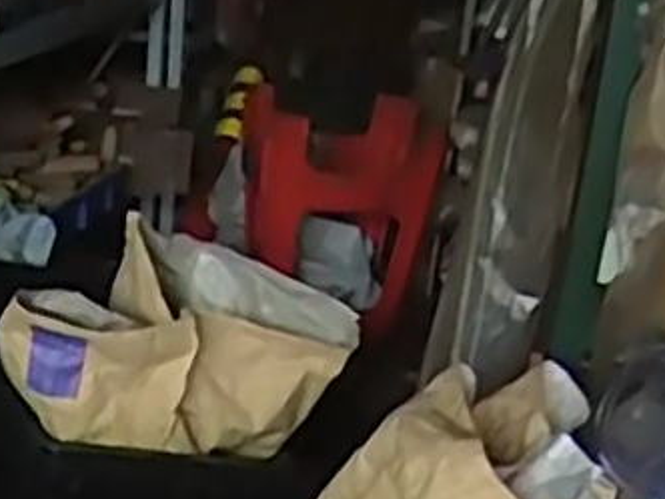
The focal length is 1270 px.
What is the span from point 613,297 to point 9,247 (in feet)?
3.08

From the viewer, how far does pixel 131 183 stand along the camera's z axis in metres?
2.37

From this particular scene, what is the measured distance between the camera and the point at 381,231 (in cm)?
248.0

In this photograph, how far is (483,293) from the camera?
1.12 metres

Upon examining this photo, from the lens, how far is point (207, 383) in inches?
46.39

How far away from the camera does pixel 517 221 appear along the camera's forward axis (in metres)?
1.11

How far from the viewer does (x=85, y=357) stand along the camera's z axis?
3.585 ft

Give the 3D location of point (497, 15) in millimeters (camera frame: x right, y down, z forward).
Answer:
(188, -269, 1522)

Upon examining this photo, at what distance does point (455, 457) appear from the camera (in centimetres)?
80.0

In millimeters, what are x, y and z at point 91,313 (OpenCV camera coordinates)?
(-209, 55, 1080)

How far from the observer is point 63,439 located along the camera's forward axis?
1.12 m

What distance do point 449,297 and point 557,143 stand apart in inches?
6.40

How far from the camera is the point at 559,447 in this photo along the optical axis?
88.8cm

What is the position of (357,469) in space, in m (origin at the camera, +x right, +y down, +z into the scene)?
(0.018, 0.160, 0.918)

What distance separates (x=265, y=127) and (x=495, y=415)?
1359 millimetres

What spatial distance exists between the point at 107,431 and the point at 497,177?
0.41 metres
